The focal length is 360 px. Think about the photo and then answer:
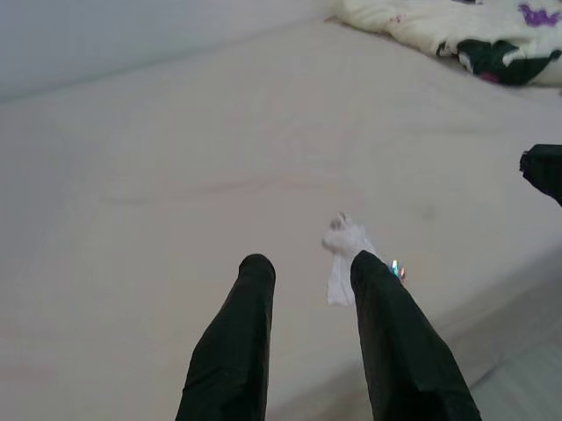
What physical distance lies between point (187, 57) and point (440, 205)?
2.313 ft

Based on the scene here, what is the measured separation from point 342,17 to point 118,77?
0.560 m

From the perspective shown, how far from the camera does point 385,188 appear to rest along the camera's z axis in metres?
0.455

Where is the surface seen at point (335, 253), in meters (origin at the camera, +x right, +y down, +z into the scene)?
(0.052, 0.045, 0.392)

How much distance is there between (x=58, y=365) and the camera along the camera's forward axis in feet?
1.180

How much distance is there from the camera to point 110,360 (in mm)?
355

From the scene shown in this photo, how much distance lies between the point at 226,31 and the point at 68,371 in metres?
0.812

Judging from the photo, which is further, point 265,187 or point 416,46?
point 416,46

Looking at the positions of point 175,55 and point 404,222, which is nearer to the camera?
point 404,222

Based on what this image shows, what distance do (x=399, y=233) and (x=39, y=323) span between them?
403 mm

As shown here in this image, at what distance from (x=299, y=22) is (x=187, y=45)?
11.76 inches

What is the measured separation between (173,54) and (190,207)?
0.565 metres

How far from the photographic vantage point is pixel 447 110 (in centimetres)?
59.8

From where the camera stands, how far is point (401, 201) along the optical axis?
43.5cm

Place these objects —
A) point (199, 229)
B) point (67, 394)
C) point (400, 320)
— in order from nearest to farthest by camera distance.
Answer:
point (400, 320) < point (67, 394) < point (199, 229)

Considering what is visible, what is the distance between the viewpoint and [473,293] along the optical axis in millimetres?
360

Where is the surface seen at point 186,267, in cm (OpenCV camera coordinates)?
(-11.4, 6.2, 41.3)

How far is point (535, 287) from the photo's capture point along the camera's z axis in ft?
1.247

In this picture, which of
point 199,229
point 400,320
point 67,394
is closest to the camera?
point 400,320

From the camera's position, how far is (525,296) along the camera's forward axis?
379mm

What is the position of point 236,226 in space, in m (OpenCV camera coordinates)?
(-0.062, 0.018, 0.444)

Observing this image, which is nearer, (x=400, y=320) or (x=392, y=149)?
(x=400, y=320)

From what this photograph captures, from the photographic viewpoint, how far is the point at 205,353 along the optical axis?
0.223 feet
